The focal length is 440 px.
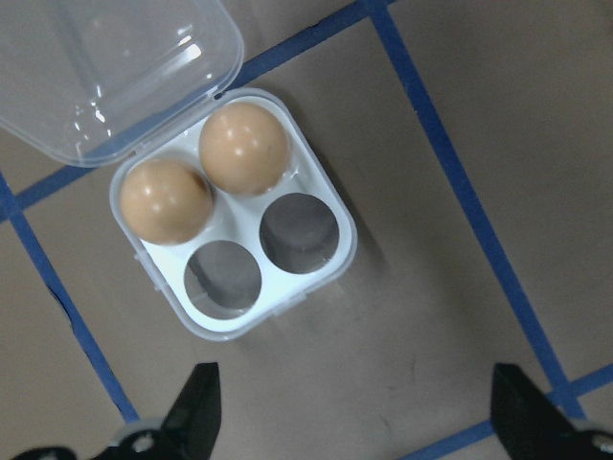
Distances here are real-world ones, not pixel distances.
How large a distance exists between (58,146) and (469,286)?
24.7 cm

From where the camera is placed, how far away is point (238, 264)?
0.249 metres

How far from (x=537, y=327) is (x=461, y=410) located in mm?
65

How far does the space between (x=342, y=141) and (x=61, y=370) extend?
0.720 ft

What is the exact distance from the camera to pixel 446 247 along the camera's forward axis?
0.805ft

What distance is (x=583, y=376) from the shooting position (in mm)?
248

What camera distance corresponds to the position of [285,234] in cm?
24.7

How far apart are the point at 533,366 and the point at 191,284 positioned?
0.645 ft

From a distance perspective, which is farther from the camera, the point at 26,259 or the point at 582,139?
the point at 26,259

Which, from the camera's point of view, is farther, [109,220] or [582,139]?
[109,220]

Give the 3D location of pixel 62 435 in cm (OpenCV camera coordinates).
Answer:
(-15.6, 12.9, 27.8)

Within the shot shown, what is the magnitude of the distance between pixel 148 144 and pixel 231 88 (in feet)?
0.181

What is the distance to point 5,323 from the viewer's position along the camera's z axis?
27.1 cm

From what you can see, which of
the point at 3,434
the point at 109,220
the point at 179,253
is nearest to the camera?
the point at 179,253

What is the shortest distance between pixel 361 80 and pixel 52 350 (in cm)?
24.4

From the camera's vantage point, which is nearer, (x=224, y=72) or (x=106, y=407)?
(x=224, y=72)

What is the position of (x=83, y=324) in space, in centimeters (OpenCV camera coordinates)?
(-13.7, 5.7, 26.8)

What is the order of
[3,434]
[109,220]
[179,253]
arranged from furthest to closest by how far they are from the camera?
[3,434] > [109,220] > [179,253]

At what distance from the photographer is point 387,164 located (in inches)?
9.55

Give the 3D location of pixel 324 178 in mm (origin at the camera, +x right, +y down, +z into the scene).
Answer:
(7, -26, 220)

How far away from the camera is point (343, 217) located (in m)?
0.222

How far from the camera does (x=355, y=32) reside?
23.6 centimetres

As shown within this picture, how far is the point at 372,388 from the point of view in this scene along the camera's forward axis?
0.848ft
